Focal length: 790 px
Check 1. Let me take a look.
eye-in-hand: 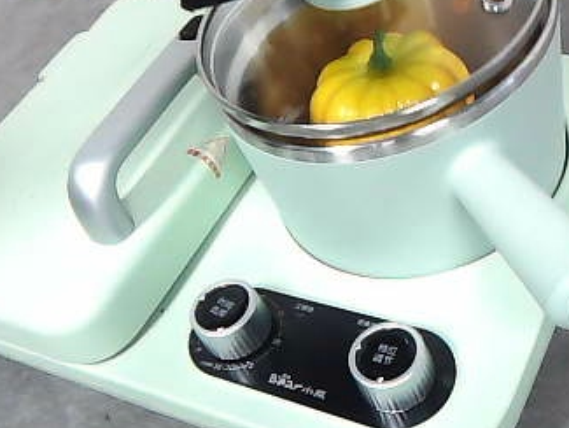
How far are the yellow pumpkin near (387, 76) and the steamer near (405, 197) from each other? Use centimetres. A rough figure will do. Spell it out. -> Eight centimetres
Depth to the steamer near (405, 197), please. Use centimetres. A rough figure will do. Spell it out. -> Thirty-two centimetres
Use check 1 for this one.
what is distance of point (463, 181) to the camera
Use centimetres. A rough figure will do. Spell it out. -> Thirty-one centimetres
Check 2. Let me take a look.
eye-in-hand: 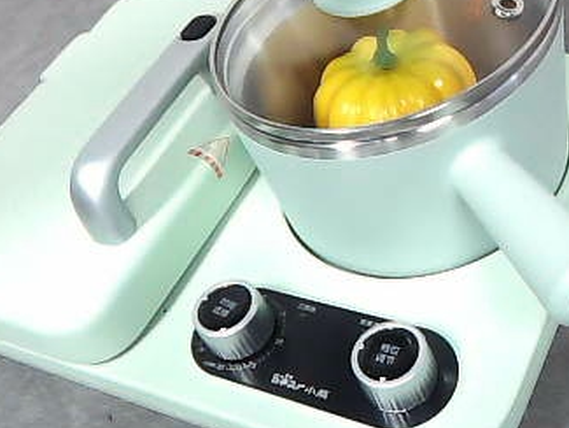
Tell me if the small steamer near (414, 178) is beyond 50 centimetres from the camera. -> No
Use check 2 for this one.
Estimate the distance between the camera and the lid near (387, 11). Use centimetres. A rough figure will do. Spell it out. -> Thirty-three centimetres
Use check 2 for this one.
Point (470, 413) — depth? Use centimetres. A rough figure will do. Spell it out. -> Thirty-one centimetres
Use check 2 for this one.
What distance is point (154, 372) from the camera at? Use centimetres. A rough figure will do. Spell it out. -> Thirty-eight centimetres
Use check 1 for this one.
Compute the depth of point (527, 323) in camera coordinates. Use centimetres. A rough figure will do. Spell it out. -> Thirty-three centimetres
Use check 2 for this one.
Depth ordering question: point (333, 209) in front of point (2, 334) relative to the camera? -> Yes
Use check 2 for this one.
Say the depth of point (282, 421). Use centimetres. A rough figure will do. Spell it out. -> Thirty-four centimetres
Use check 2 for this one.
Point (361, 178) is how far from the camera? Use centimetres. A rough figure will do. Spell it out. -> Thirty-two centimetres
